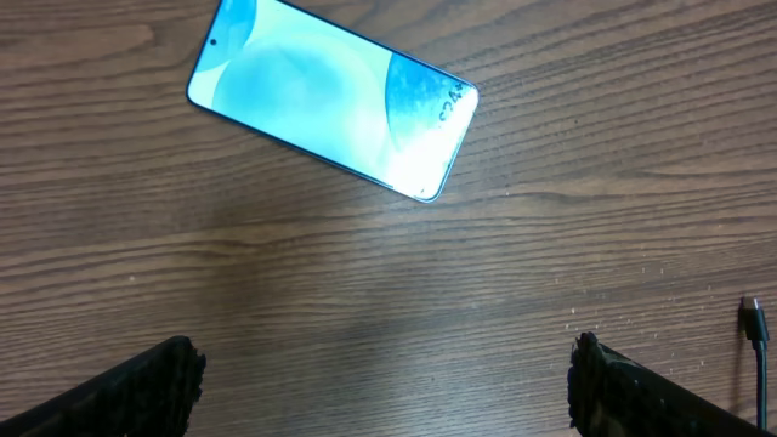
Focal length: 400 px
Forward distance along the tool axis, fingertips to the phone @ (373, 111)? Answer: Approximately 16.2 cm.
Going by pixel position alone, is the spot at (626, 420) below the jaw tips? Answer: Yes.
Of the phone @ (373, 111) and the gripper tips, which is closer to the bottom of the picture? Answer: The gripper tips.
